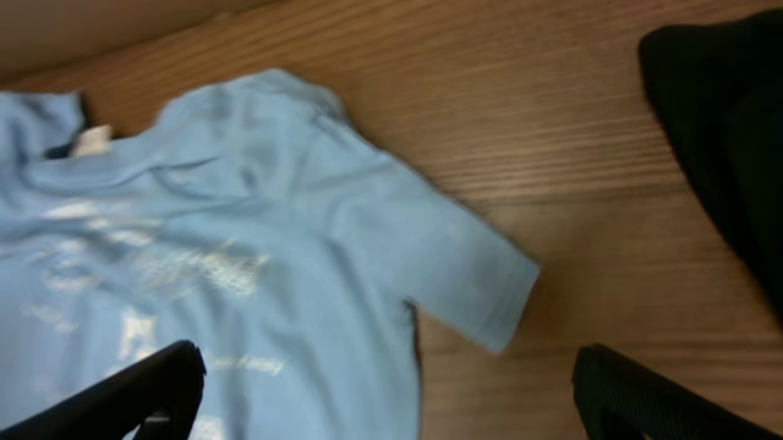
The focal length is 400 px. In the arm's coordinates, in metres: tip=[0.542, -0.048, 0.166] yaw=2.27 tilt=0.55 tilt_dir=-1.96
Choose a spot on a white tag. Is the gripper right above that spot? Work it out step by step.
White tag: pixel (93, 146)
Going straight down, the gripper lands at: (454, 293)
Gap right in the image: about -0.294 m
Gap up in the image: about 0.105 m
Image right, in the arm's axes = (cos(yaw), sin(yaw)) = (cos(2.27), sin(2.27)) = (-0.644, 0.765)
Image up, in the arm's axes = (-sin(yaw), cos(yaw)) = (-0.765, -0.644)
Move = gap right * image right + gap up * image up = -0.294 * (-0.644, 0.765) + 0.105 * (-0.765, -0.644) = (0.109, -0.293) m
Goal = tip + move = (0.542, -0.048) + (0.109, -0.293) = (0.651, -0.341) m
Distance to move = sqrt(0.109^2 + (-0.293)^2) = 0.313 m
Lined up (within 0.02 m)? 0.313 >= 0.02, so no
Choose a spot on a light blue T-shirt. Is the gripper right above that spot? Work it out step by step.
Light blue T-shirt: pixel (242, 236)
Going straight down, the gripper lands at: (454, 293)
Gap right in the image: about -0.160 m
Gap up in the image: about 0.032 m
Image right, in the arm's axes = (cos(yaw), sin(yaw)) = (cos(2.27), sin(2.27)) = (-0.644, 0.765)
Image up, in the arm's axes = (-sin(yaw), cos(yaw)) = (-0.765, -0.644)
Move = gap right * image right + gap up * image up = -0.160 * (-0.644, 0.765) + 0.032 * (-0.765, -0.644) = (0.079, -0.143) m
Goal = tip + move = (0.542, -0.048) + (0.079, -0.143) = (0.621, -0.191) m
Distance to move = sqrt(0.079^2 + (-0.143)^2) = 0.163 m
Lined up (within 0.02 m)? 0.163 >= 0.02, so no
